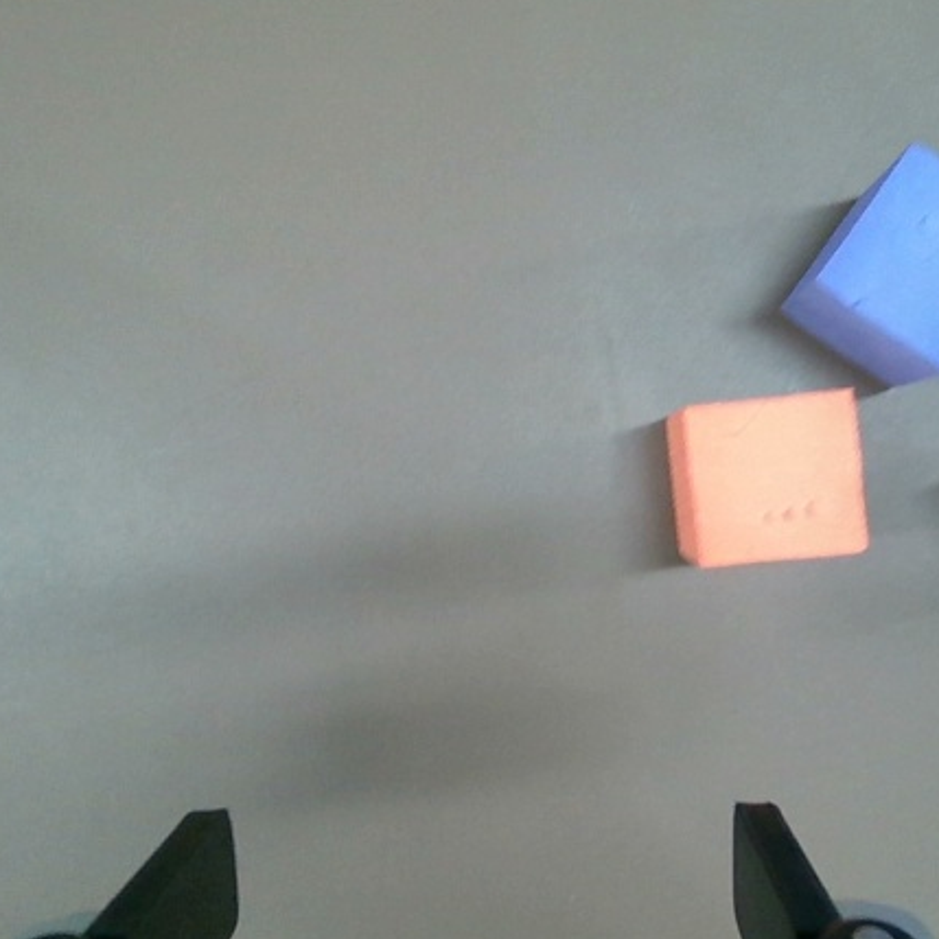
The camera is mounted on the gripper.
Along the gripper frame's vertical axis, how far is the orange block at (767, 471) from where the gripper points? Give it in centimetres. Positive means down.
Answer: -5.8
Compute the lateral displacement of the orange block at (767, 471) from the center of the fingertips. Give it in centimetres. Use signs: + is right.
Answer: 9.3
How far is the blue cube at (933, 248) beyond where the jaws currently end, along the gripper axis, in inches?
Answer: 5.9
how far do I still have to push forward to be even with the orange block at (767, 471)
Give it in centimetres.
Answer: 14.7
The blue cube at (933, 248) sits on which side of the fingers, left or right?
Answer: right
